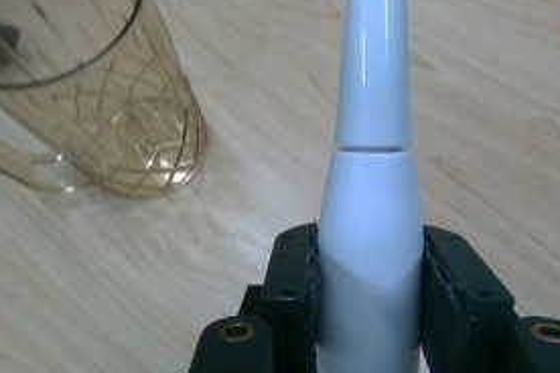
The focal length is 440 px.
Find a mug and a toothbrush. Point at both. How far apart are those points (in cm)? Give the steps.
Mug: at (63, 53), depth ≈ 21.9 cm
Toothbrush: at (372, 228), depth ≈ 8.6 cm
Offset in the image plane ≈ 16.6 cm
Depth offset = 21.9 − 8.6 = 13.3 cm
Total distance = √(offset in the image plane² + depth offset²) = √(16.6² + 13.3²) = 21.3 cm
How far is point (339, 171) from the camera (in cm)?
8.8
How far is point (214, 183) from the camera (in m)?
0.25
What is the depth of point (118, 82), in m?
0.17
